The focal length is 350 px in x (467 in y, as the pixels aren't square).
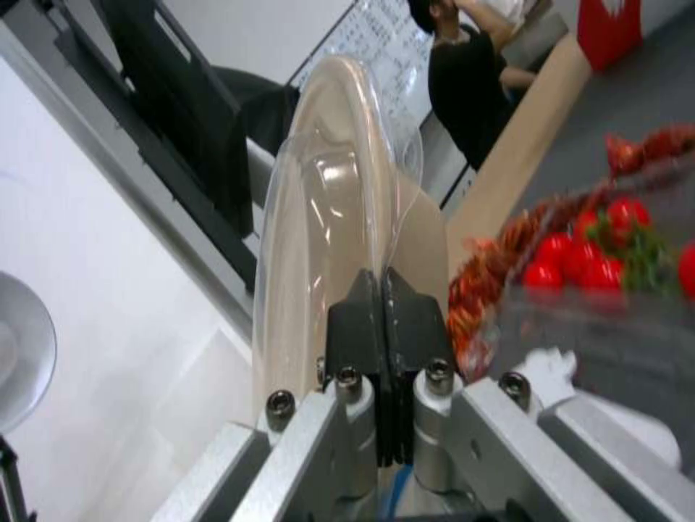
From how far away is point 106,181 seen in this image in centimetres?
59.6

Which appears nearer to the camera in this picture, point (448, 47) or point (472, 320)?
point (472, 320)

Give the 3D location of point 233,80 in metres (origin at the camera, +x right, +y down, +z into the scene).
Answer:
(-0.396, -0.491, 1.239)

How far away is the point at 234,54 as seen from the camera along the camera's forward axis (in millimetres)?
2597

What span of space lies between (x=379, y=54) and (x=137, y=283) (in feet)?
8.366

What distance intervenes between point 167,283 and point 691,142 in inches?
26.32

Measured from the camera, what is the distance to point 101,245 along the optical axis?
582 mm

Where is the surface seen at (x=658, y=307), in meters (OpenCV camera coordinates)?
(0.192, 0.019, 0.213)

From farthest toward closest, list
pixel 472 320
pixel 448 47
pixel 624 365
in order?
pixel 448 47
pixel 472 320
pixel 624 365

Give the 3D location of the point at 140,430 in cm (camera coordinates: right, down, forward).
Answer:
(-33.7, 20.3, 57.6)

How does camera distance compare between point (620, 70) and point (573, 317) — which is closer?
point (573, 317)

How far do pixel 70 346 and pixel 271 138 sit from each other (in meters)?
0.847

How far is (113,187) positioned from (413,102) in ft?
8.190

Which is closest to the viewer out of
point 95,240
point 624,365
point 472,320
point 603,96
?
point 624,365

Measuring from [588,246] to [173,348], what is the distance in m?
0.594

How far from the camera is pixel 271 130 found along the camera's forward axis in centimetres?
127.3

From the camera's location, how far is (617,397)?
0.210 m

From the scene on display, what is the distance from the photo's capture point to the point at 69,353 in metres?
0.558

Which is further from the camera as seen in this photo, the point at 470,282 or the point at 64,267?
the point at 64,267

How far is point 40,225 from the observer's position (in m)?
0.564

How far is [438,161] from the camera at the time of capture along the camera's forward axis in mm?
2969

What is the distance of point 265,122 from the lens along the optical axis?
1258 mm

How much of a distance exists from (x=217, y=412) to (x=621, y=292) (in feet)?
1.780
